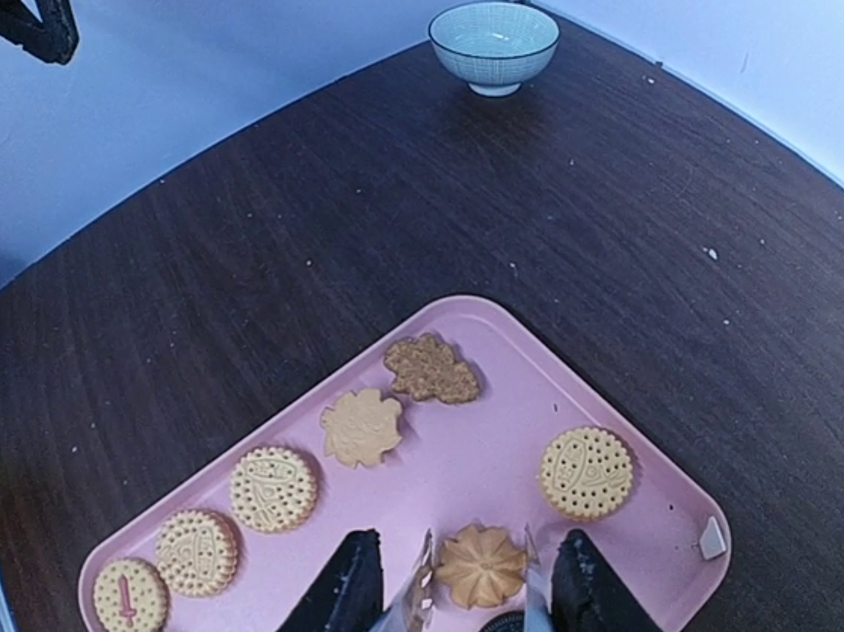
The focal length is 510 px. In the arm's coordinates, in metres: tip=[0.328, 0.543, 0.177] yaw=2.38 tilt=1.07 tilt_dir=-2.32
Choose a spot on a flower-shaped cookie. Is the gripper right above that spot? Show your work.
Flower-shaped cookie: at (483, 569)
Going straight down, the gripper lands at: (480, 591)
Gap right in the image ~ 0.002 m
Gap up in the image ~ 0.011 m
Image right, in the arm's axes = (cos(yaw), sin(yaw)) = (cos(2.38), sin(2.38)) = (-0.724, 0.690)
Image up, in the arm's axes = (-sin(yaw), cos(yaw)) = (-0.690, -0.724)
Move = gap right * image right + gap up * image up = 0.002 * (-0.724, 0.690) + 0.011 * (-0.690, -0.724) = (-0.009, -0.007) m
Goal = tip + move = (0.328, 0.543) + (-0.009, -0.007) = (0.319, 0.536) m
Distance to move = sqrt((-0.009)**2 + (-0.007)**2) = 0.011 m
Lined up (within 0.02 m)? 0.011 < 0.02, so yes
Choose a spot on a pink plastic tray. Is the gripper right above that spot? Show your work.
Pink plastic tray: at (462, 468)
Going straight down, the gripper lands at: (480, 591)
Gap right in the image ~ -0.008 m
Gap up in the image ~ 0.065 m
Image right, in the arm's axes = (cos(yaw), sin(yaw)) = (cos(2.38), sin(2.38)) = (-0.724, 0.690)
Image up, in the arm's axes = (-sin(yaw), cos(yaw)) = (-0.690, -0.724)
Move = gap right * image right + gap up * image up = -0.008 * (-0.724, 0.690) + 0.065 * (-0.690, -0.724) = (-0.039, -0.053) m
Goal = tip + move = (0.328, 0.543) + (-0.039, -0.053) = (0.289, 0.490) m
Distance to move = sqrt((-0.039)**2 + (-0.053)**2) = 0.066 m
Lined up (within 0.02 m)? 0.066 >= 0.02, so no
